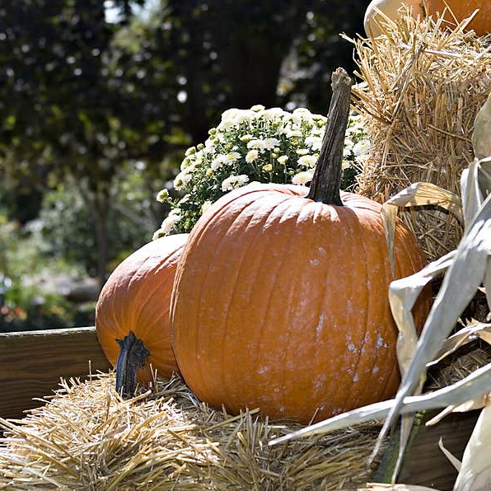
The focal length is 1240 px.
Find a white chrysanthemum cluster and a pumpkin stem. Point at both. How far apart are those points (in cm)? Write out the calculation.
White chrysanthemum cluster: pixel (254, 158), depth ≈ 202.1 cm
Pumpkin stem: pixel (332, 145), depth ≈ 157.6 cm
Gap in the image plane ≈ 11.8 cm
Depth gap = 202.1 − 157.6 = 44.5 cm
Total distance = √(gap in the image plane² + depth gap²) = √(11.8² + 44.5²) = 46.0 cm
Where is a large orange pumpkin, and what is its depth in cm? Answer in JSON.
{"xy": [292, 296], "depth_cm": 152.4}
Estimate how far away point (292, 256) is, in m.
1.533
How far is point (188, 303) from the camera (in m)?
1.582
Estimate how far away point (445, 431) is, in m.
1.441
